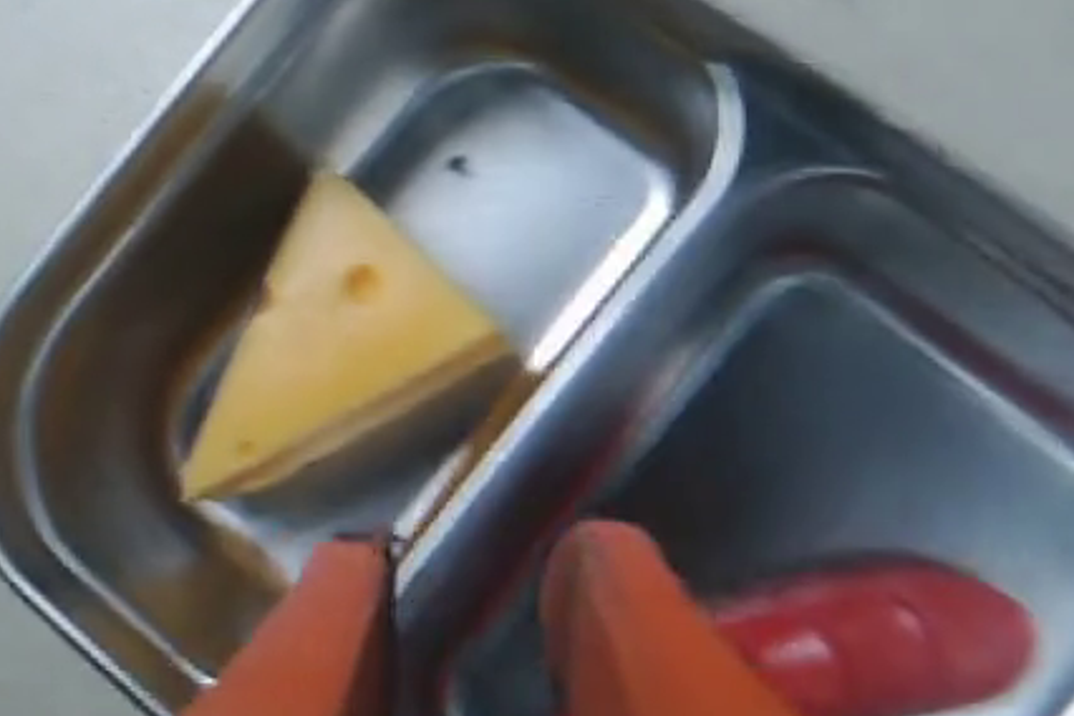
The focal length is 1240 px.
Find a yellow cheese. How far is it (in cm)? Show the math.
Pixel: (361, 334)
Edge pixels: (187, 497), (422, 255)
Apparent span = sqrt((422 - 187)^2 + (497 - 255)^2) = 337 px
Real span: about 6.7 cm
Distance = focal length * real span / apparent span = 1240 * 6.7 / 337 = 24.7 cm
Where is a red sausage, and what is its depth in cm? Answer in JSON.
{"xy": [893, 641], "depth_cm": 22.8}
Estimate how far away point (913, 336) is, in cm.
26.3
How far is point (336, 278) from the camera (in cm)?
24.7
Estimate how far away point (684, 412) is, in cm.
26.6
